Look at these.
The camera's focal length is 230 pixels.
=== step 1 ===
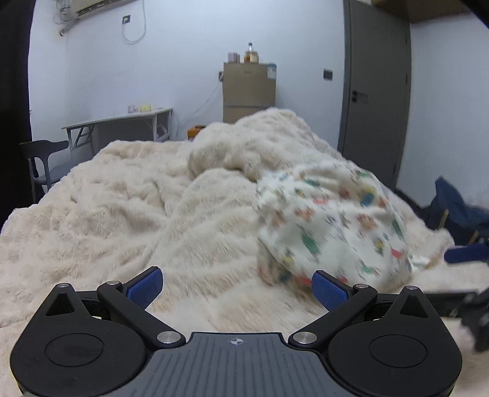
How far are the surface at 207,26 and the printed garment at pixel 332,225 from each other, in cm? Approximately 208.7 cm
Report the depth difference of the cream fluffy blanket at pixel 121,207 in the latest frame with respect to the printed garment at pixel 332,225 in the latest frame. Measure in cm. Approximately 32.9 cm
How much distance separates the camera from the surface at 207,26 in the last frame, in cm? Approximately 144.1 cm
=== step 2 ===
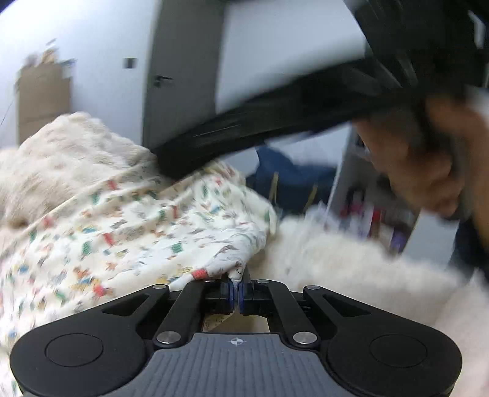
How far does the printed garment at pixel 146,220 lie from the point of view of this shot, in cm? Approximately 27.8 cm
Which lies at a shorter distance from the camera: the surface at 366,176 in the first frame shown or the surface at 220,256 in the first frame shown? The surface at 366,176 in the first frame shown
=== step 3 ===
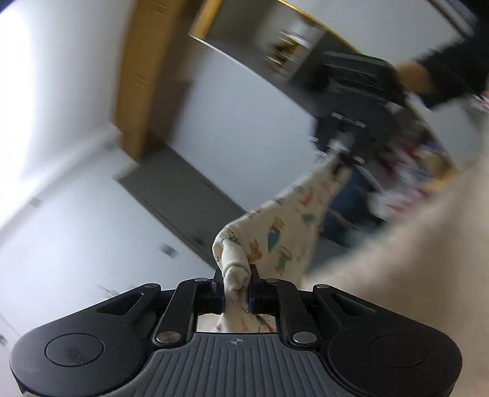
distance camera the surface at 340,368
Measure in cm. Approximately 4.5 cm
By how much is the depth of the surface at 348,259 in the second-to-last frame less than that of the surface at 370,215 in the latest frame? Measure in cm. 102.6 cm
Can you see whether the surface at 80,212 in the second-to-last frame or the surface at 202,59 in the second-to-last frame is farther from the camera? The surface at 202,59 in the second-to-last frame
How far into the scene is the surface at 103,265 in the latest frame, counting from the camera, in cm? Approximately 170.5 cm
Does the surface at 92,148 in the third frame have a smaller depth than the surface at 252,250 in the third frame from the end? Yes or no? No
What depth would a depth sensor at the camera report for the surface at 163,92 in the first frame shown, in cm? Approximately 173.2 cm
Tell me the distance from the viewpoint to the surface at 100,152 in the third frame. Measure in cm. Approximately 213.2 cm
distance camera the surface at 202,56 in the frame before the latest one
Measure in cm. Approximately 177.1 cm
